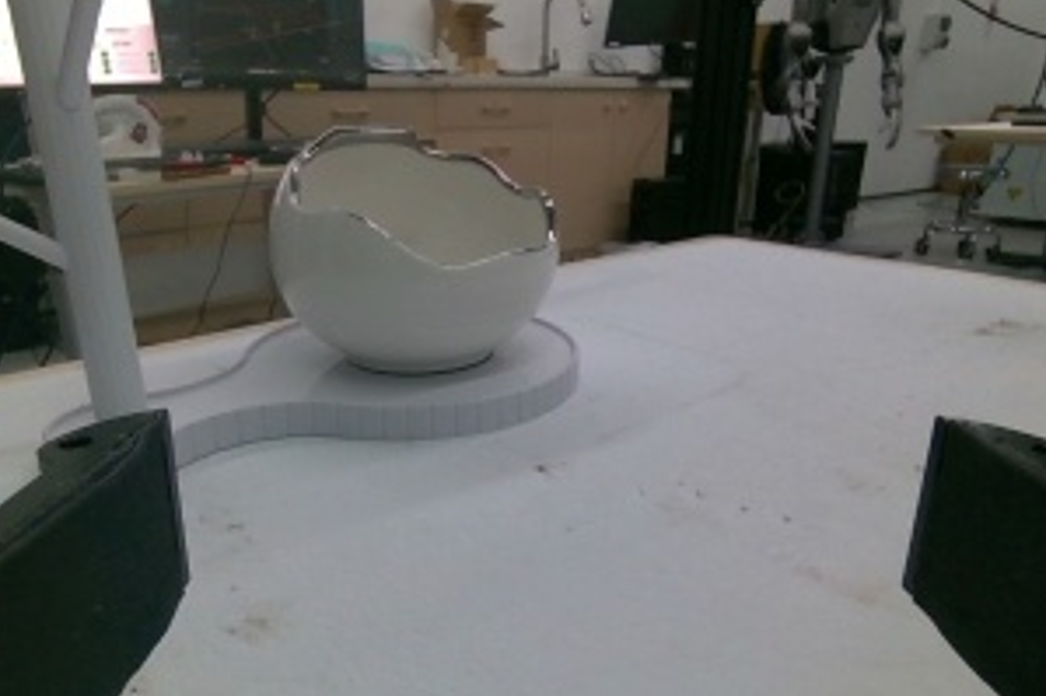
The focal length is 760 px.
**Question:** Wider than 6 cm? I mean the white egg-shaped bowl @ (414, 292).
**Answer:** Yep.

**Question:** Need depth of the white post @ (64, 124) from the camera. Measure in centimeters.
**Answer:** It's 25.3 cm away.

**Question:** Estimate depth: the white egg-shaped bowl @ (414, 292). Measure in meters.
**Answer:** Its depth is about 0.310 m.

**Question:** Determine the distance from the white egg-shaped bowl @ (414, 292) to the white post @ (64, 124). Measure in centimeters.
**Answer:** Roughly 13.6 cm in a straight line.

